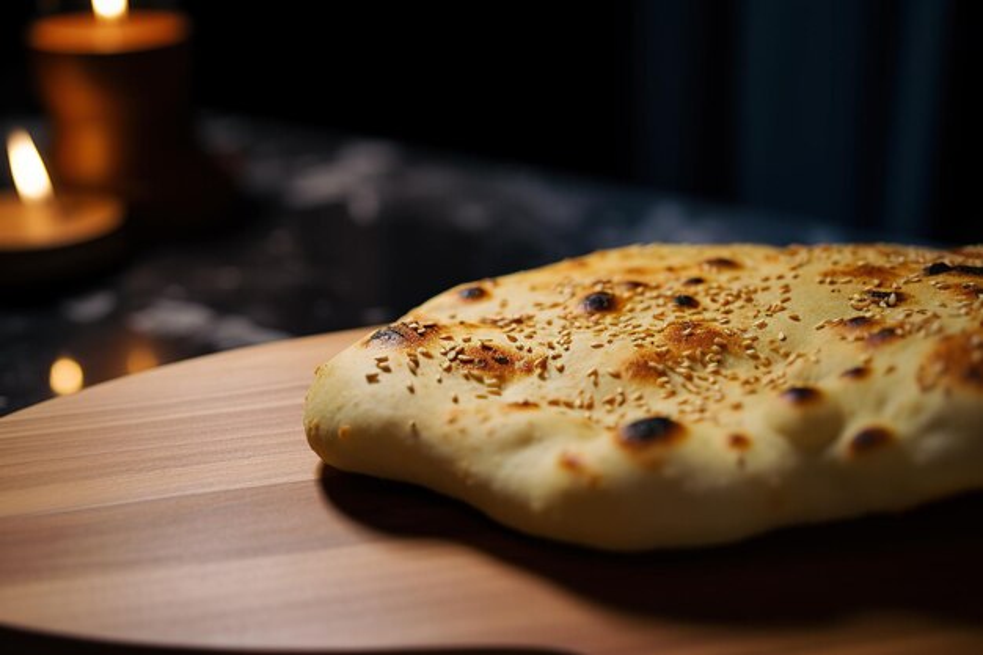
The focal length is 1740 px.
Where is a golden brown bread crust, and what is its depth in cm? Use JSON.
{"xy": [677, 391], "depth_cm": 46.5}
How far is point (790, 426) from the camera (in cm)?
43.9
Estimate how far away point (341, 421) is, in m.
0.472
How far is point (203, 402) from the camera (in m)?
0.528
